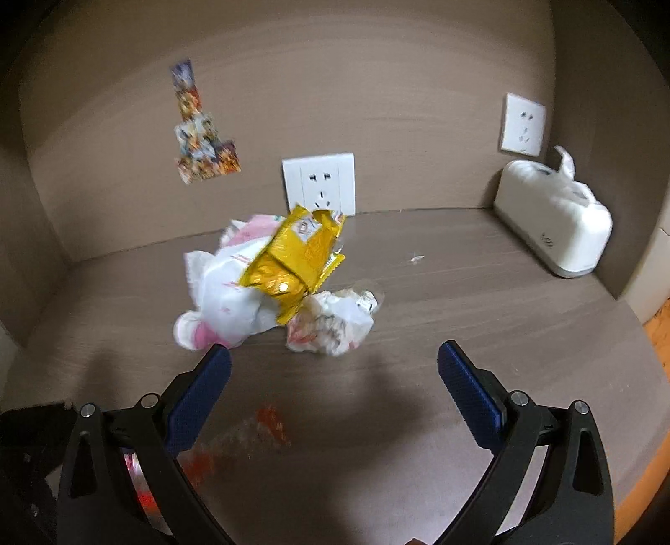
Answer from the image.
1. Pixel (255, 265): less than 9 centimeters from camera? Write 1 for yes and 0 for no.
0
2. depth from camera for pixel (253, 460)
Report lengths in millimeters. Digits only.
125
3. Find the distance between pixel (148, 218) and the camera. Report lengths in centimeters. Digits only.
31.0
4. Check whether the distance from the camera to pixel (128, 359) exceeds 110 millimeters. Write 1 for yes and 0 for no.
1
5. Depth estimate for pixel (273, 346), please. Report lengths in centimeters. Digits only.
19.4
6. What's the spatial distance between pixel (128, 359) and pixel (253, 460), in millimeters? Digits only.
162
